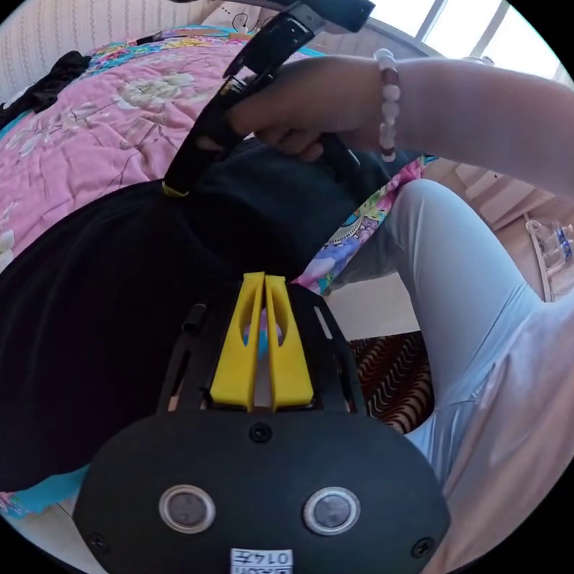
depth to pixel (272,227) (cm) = 16.9
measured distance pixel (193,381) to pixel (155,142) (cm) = 26.4
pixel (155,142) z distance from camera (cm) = 17.2
